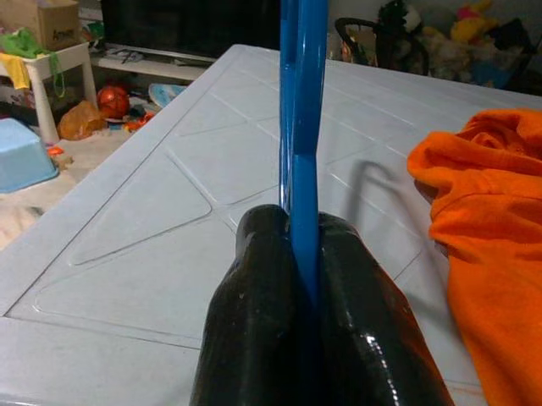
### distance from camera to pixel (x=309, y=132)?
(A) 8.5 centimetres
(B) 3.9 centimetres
(A)

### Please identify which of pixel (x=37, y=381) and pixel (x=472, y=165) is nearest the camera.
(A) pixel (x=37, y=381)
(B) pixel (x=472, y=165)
(A)

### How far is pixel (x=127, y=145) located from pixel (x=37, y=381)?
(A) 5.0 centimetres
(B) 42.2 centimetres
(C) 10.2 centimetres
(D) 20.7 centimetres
(D)

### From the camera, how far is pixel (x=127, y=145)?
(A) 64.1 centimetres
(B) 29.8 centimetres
(B)

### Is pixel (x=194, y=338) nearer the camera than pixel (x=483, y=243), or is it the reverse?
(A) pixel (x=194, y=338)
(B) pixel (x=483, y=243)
(A)

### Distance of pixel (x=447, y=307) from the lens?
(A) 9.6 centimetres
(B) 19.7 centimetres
(B)

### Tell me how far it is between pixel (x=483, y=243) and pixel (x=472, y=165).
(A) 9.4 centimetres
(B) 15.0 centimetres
(A)

